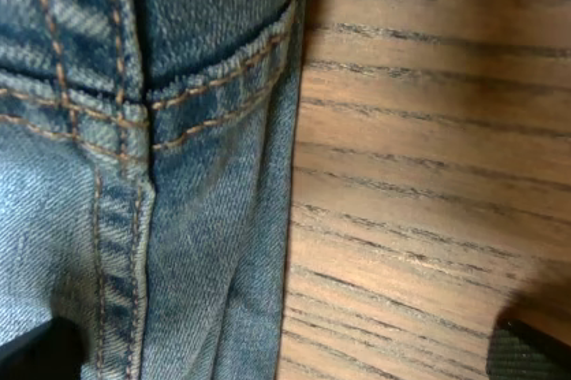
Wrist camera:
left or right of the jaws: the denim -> Left
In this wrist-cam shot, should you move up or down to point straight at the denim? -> Up
